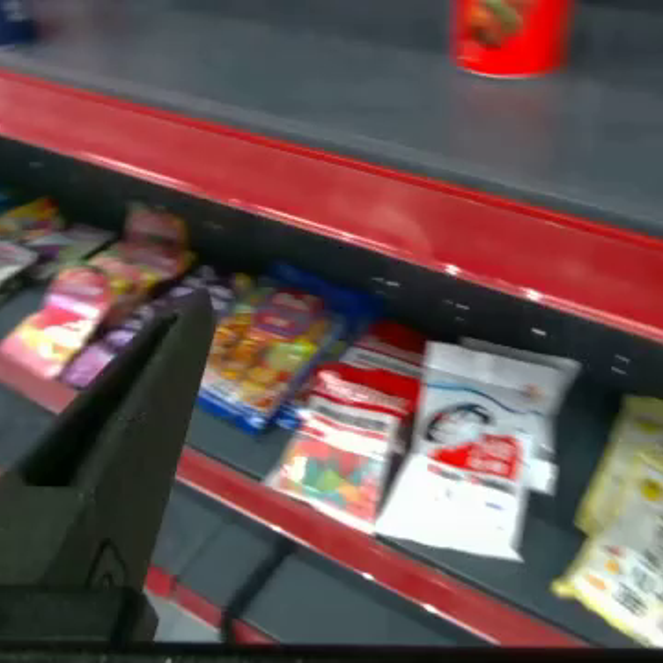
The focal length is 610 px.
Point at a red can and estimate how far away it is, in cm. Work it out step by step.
Position in the image: (511, 30)
Opposite edges: (453, 38), (566, 38)
Span in the image = 566 − 453 = 113 px
True span ≈ 6.7 cm
Depth = focal length × true span ÷ span in the image = 610 × 6.7 ÷ 113 = 36.2 cm
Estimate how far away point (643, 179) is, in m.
0.280
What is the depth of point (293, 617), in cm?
92.6
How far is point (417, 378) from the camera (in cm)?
69.4
